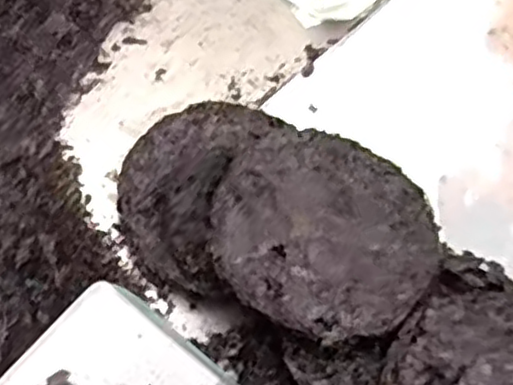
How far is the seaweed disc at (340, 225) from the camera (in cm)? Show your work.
Edge pixels: (210, 243), (442, 243)
Actual span: about 20.5 cm
Span in the image = 442 - 210 = 232 px
Focal length: about 720 px
Distance = focal length * actual span / span in the image = 720 * 20.5 / 232 = 63.6 cm
